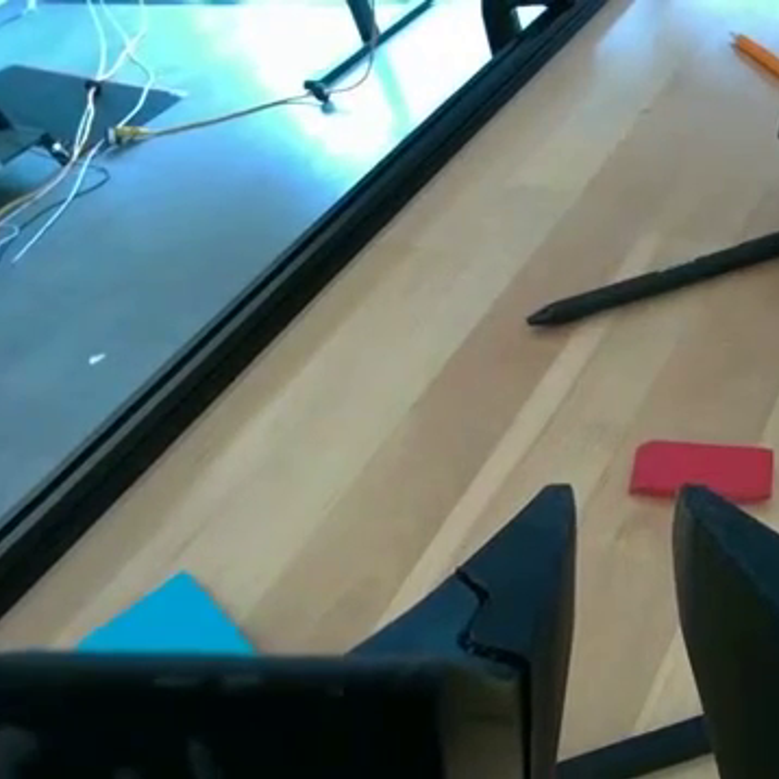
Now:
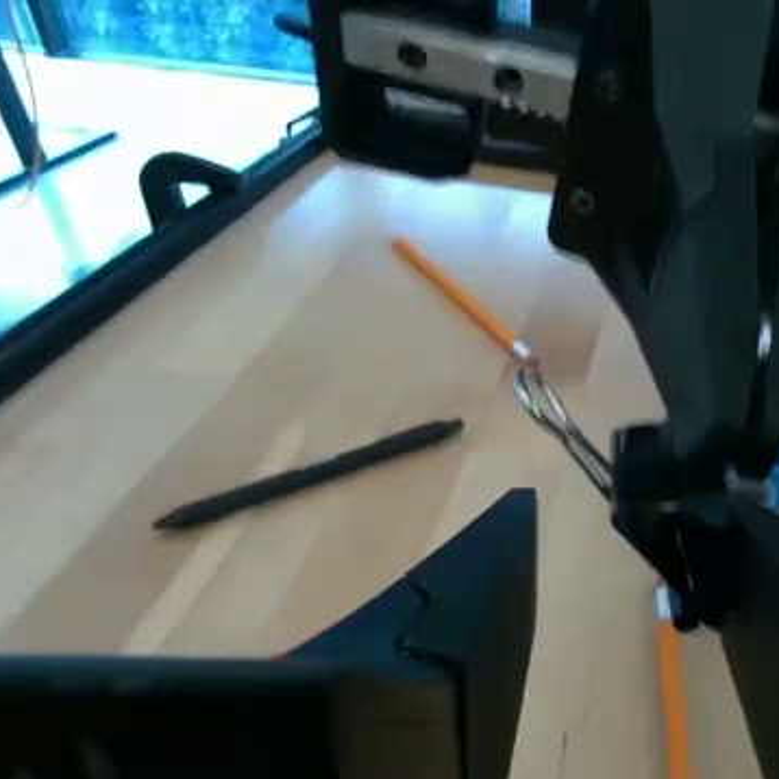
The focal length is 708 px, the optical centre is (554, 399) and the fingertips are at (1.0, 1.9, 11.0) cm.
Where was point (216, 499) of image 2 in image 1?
[582, 298]
